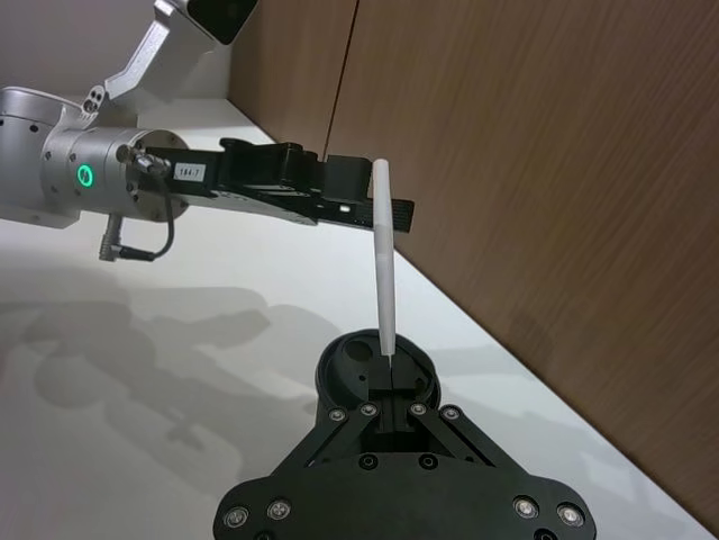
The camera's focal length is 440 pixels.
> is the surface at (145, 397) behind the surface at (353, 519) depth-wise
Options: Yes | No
Yes
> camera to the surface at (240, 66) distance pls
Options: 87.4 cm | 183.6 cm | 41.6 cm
87.4 cm
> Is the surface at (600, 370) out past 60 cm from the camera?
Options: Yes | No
No
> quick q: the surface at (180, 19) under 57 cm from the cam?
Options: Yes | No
Yes
